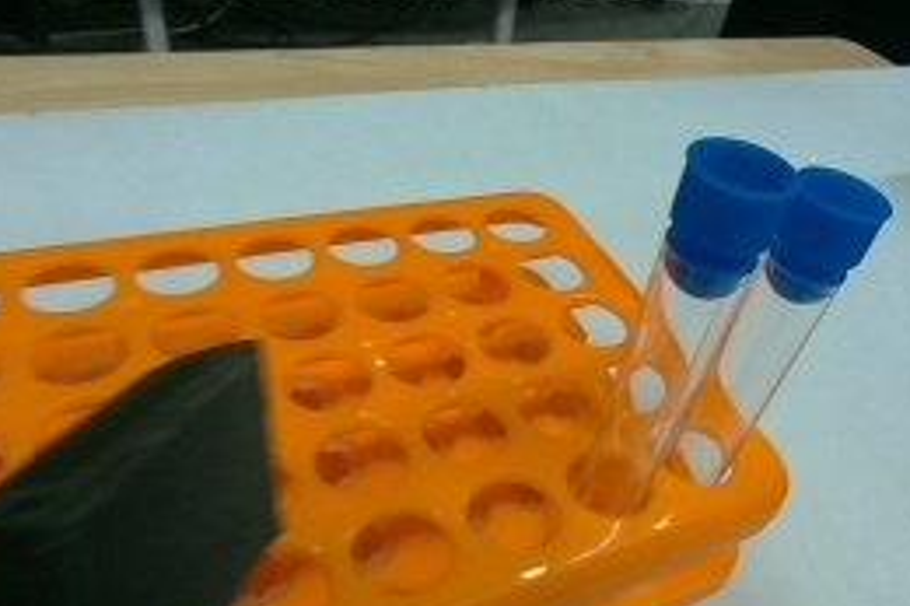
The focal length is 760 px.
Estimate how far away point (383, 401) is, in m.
0.162
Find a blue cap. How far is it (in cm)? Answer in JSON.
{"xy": [838, 215], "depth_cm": 11.9}
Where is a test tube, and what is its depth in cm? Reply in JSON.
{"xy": [736, 187], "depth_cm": 10.1}
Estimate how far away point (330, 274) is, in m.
0.187
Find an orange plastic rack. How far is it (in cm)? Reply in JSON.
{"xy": [435, 313], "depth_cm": 18.6}
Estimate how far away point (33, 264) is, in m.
0.171
